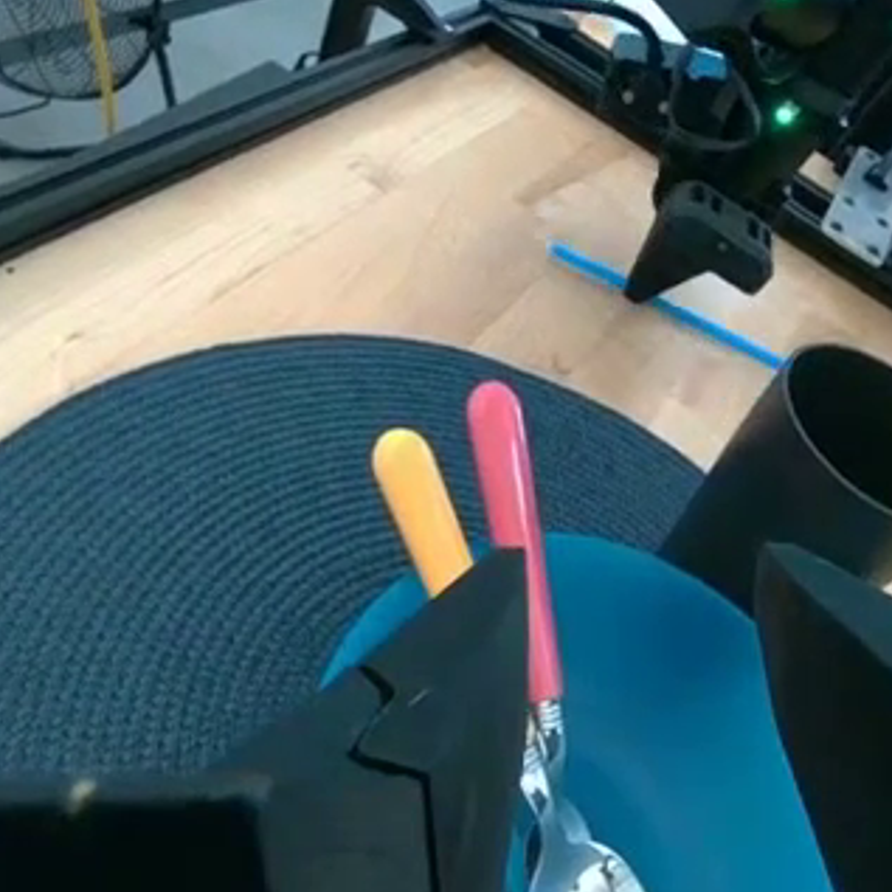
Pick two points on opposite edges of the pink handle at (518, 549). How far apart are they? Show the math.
Real span ≈ 9.5 cm
Edges: (489, 384), (546, 700)
Span in pixels = √((546 - 489)² + (700 - 384)²) = 321 px
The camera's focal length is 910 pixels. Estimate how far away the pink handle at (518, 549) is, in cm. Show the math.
Distance from the camera = focal length × real span / span in pixels = 910 × 9.5 / 321 = 26.9 cm
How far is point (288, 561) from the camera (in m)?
0.33
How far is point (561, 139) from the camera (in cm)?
62.2
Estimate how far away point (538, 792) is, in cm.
26.6
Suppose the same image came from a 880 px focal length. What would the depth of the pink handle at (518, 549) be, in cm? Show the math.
Distance from the camera = focal length × real span / span in pixels = 880 × 9.5 / 321 = 26.0 cm
